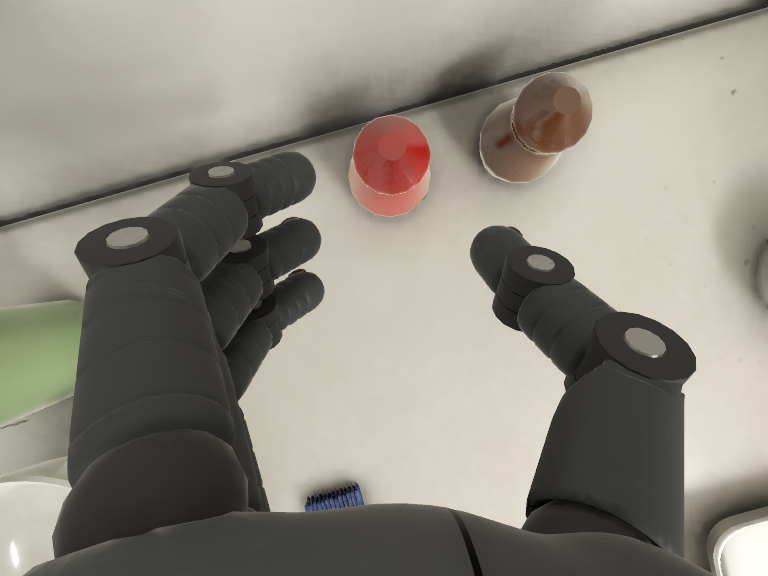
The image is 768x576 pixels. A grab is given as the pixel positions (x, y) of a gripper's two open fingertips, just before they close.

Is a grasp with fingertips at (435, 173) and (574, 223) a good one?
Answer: No

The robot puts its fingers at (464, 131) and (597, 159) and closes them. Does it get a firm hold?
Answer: Yes

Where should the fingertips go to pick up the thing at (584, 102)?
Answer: [[493, 88], [566, 176]]

